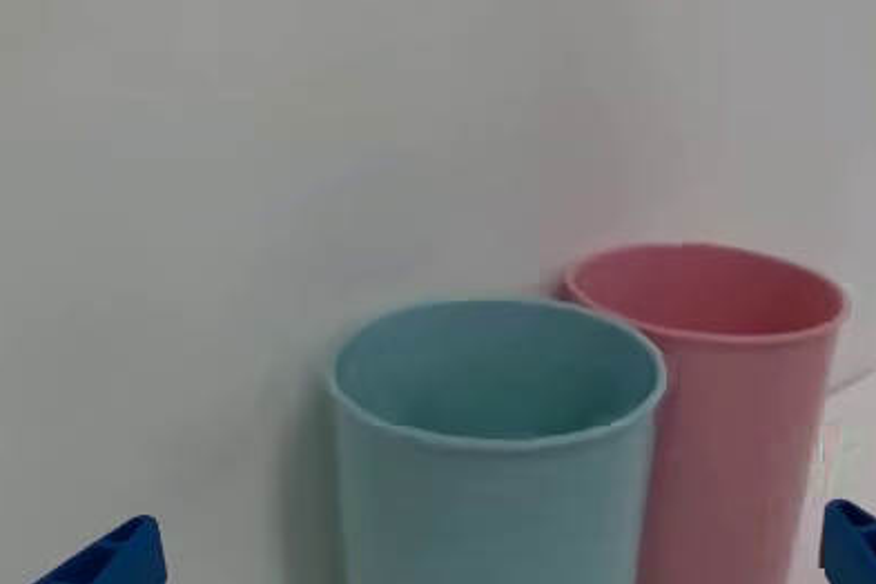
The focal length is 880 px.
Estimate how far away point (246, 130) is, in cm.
40.1
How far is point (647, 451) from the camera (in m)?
0.405
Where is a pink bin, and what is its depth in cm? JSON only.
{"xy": [747, 359], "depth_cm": 46.0}
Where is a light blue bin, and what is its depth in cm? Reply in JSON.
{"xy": [491, 502], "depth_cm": 36.3}
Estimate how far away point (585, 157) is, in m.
0.548
